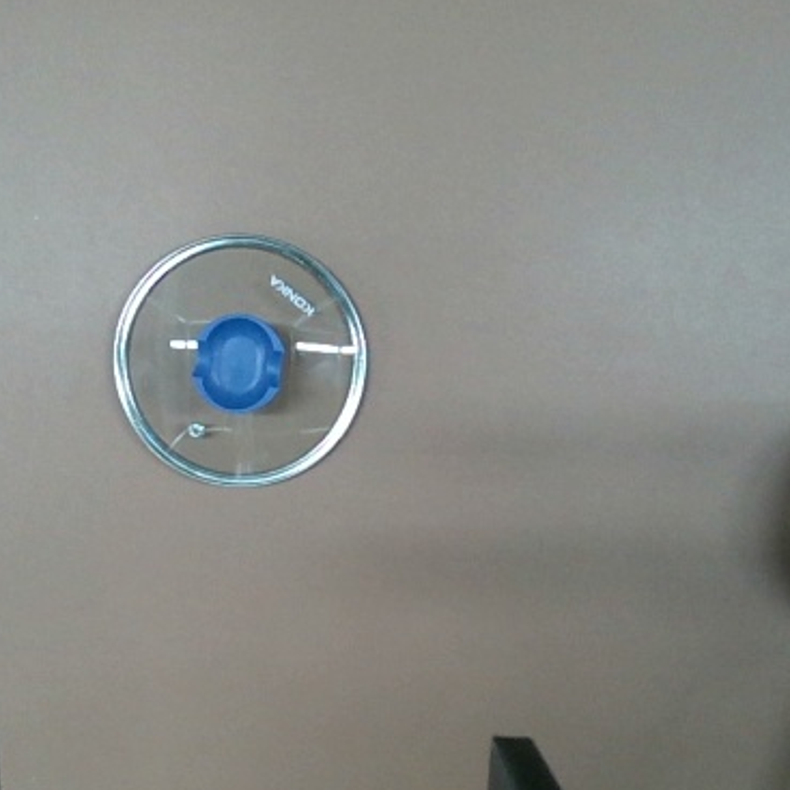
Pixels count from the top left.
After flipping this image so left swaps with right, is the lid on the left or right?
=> right
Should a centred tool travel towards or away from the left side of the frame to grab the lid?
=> towards
